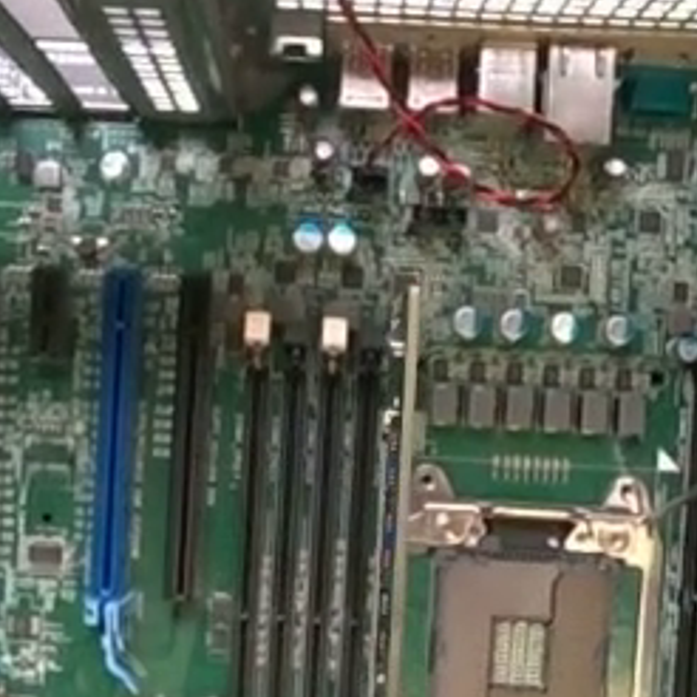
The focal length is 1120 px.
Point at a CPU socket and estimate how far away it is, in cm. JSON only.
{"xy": [525, 653], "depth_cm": 31.4}
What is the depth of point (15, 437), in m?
0.32
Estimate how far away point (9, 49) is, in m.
0.25
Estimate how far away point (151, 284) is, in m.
0.31
